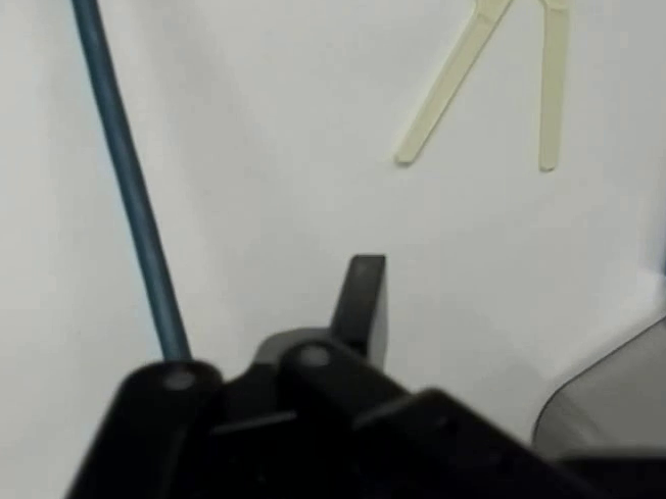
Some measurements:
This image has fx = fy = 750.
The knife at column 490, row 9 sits 35.5 cm from the camera.
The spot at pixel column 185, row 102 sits 33.9 cm from the camera.
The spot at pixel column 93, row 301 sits 35.3 cm from the camera.
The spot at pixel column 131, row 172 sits 25.8 cm from the camera.
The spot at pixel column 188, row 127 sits 34.2 cm from the camera.
